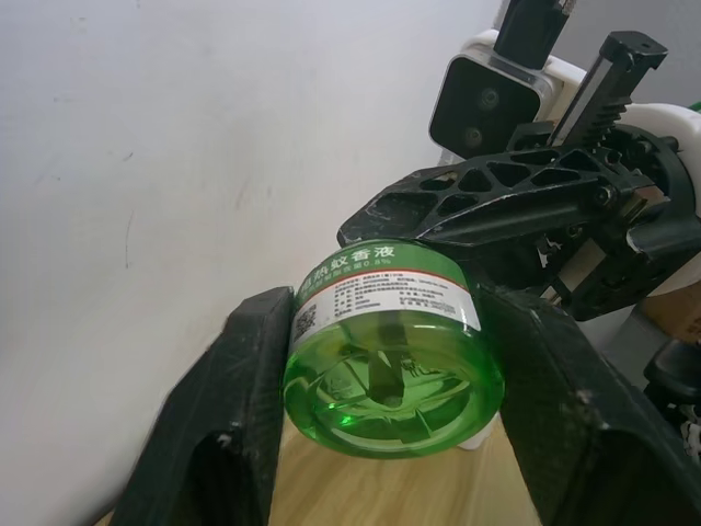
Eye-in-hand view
> Looking at the picture, what's the actual width of the green liquid bottle? Reply in plain English.
1.4 inches, roughly.
> The green liquid bottle is how far from the camera? Reply in plain English.
About 3.2 inches.
